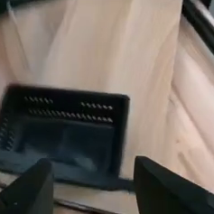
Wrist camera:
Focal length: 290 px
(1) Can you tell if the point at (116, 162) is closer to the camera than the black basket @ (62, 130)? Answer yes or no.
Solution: yes
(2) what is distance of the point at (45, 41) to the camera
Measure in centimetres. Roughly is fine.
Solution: 55 centimetres
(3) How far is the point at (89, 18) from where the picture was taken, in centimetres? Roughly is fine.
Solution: 52 centimetres
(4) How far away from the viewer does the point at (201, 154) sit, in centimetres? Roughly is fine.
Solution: 43 centimetres
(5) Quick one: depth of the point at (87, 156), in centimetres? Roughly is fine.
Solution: 37 centimetres
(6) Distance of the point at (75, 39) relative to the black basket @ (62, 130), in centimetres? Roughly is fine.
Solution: 18 centimetres
